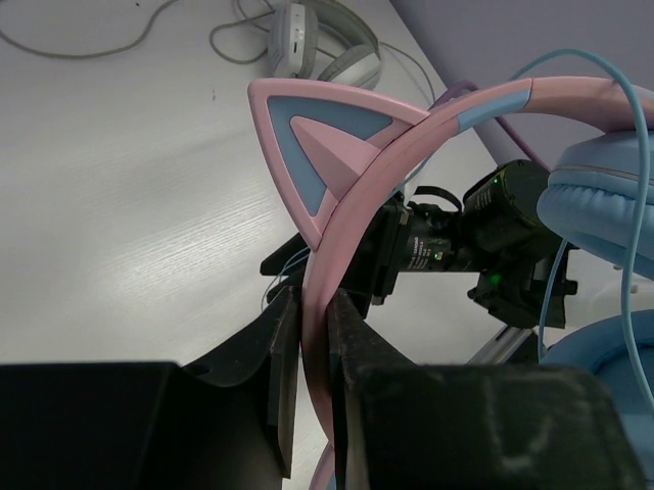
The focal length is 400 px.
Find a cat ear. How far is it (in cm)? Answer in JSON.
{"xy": [321, 130], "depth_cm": 11.7}
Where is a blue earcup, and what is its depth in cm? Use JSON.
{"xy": [587, 199], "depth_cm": 13.0}
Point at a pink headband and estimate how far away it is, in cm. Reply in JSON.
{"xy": [360, 170], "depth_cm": 11.9}
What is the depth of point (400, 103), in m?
0.116
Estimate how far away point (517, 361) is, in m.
0.610
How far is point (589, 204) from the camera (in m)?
0.129
